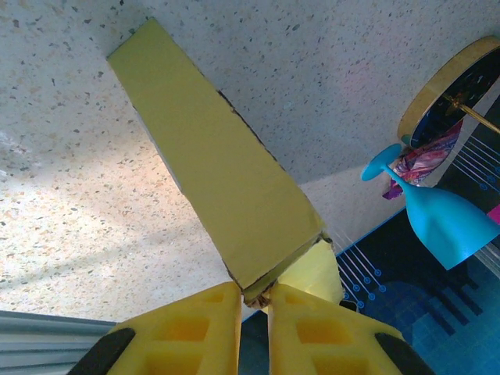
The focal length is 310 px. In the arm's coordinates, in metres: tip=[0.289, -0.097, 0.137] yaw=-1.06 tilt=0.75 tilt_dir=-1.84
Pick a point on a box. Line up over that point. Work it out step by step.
Box: pixel (226, 180)
Spot straight below the gripper: (117, 78)
Error right in the picture ≈ 0.011 m
Error up in the picture ≈ 0.016 m, ignoring height (the point only appears below the landing spot because of the viewpoint)
Picture right, in the arm's axes = (cos(yaw), sin(yaw)) = (cos(-1.06), sin(-1.06)) = (0.489, -0.872)
Picture up, in the arm's axes = (-sin(yaw), cos(yaw)) = (0.872, 0.489)
Move = error right × picture right + error up × picture up = 0.011 × (0.489, -0.872) + 0.016 × (0.872, 0.489) = (0.019, -0.002) m
New position = tip + move = (0.289, -0.097) + (0.019, -0.002) = (0.308, -0.099) m
Length of the move = √(0.019² + (-0.002)²) = 0.019 m
Lined up to begin with (within 0.02 m)? 0.019 < 0.02, so yes
